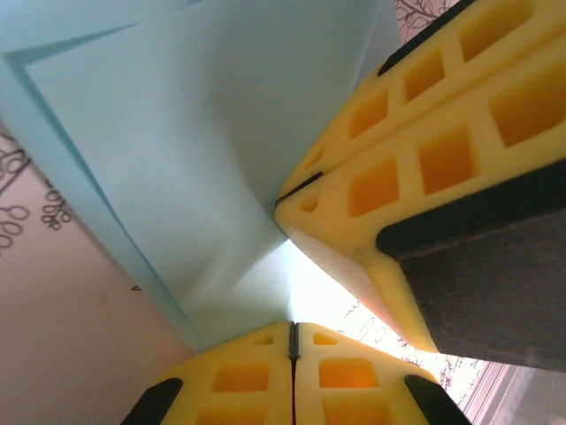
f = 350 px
Operator: From the camera's point of view, is point column 536, row 409 more than 0.2 m away?
Robot: Yes.
Operator: How much is the distance from point column 99, row 237 to point column 380, row 342 (metres)? No need to be exact.
Robot: Approx. 0.11 m.
Operator: How far off is point column 380, row 342 from whoever took this picture (metres)? No need to be exact.
Robot: Approx. 0.13 m.
Operator: How far apart, point to point, are point column 3, row 313 and point column 328, row 345 (metres)? No need to be exact.
Robot: Approx. 0.06 m.
